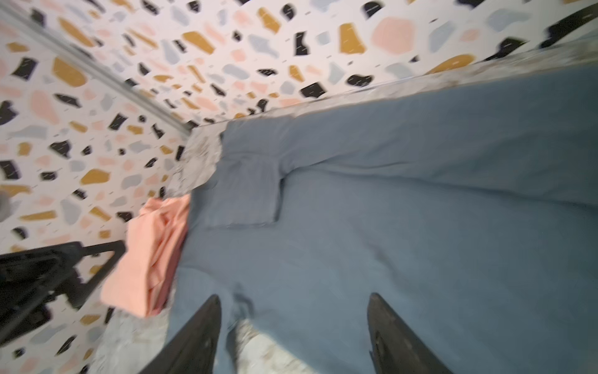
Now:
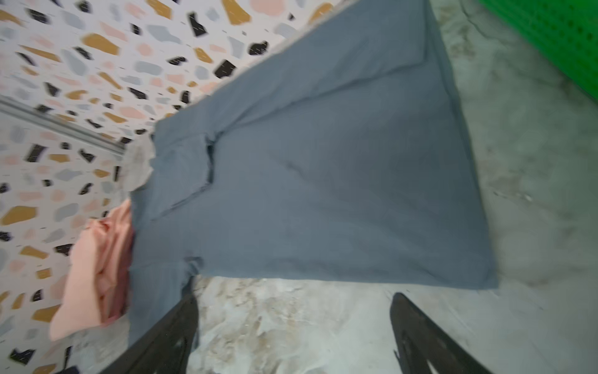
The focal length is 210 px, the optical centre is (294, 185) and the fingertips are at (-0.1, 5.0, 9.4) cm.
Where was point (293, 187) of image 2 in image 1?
[377, 284]
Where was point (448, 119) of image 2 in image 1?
out of view
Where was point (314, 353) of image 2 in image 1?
out of view
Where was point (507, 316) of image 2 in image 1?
out of view
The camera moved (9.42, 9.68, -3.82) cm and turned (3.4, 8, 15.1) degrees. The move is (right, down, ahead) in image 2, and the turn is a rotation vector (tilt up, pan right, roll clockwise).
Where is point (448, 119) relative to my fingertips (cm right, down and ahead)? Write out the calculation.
In image 1: out of view, so can't triangulate
Depth by eye ≈ 21.3 cm
Right of the camera ≈ 15.7 cm
Down from the camera ≈ -6.2 cm
Offset = (right, down, depth) − fingertips = (15.7, -6.2, 21.3) − (-0.1, 5.0, 9.4) = (15.8, -11.2, 11.9) cm
Would closing now pinch that exact spot? no
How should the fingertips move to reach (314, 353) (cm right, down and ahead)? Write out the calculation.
In image 1: out of view, so can't triangulate
Depth by eye ≈ 21.9 cm
Right of the camera ≈ 2.1 cm
Down from the camera ≈ 16.5 cm
Offset = (right, down, depth) − fingertips = (2.1, 16.5, 21.9) − (-0.1, 5.0, 9.4) = (2.2, 11.5, 12.5) cm
Would closing now pinch that exact spot? no
